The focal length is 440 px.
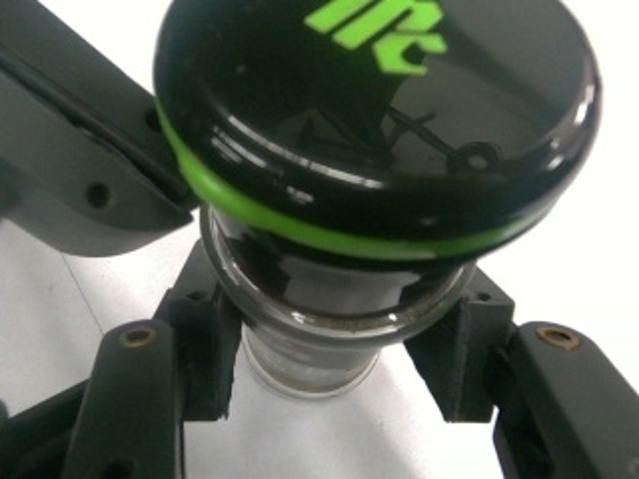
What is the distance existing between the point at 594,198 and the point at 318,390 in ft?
0.41

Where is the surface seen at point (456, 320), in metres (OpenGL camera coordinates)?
(0.023, -0.014, -0.075)

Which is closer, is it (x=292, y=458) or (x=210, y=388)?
(x=210, y=388)

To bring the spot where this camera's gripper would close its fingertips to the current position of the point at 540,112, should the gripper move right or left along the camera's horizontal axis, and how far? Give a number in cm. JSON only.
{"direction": "right", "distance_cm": 2.0}

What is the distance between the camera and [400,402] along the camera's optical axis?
5.02 inches

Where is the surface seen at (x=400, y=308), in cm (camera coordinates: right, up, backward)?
(1.1, -1.0, -6.2)

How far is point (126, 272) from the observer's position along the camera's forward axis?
0.460 feet

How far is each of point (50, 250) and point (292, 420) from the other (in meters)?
0.10

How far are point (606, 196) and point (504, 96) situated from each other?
154 millimetres

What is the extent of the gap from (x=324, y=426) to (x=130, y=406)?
0.08 meters

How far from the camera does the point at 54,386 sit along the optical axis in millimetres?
123

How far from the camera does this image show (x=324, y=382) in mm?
97

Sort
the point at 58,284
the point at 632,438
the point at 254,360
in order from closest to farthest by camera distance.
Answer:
the point at 632,438 < the point at 254,360 < the point at 58,284

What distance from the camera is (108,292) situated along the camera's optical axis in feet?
0.45

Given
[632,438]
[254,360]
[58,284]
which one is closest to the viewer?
[632,438]

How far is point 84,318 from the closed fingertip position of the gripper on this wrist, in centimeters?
7.8

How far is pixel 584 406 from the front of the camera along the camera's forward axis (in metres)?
0.05

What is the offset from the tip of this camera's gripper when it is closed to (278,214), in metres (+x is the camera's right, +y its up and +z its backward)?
(-0.002, 0.008, 0.078)

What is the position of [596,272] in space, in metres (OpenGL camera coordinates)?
(0.090, -0.011, -0.150)

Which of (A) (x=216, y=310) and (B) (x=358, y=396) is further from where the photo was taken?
(B) (x=358, y=396)

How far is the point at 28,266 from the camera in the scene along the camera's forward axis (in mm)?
139

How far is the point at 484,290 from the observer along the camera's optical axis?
3.09 inches

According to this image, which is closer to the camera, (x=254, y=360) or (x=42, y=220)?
(x=42, y=220)

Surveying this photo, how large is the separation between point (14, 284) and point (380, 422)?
12.5cm

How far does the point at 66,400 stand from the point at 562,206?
0.16 metres

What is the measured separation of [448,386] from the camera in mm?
78

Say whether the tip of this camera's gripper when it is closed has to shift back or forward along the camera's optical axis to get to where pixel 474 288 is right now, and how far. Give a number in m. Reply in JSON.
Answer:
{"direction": "back", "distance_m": 0.034}
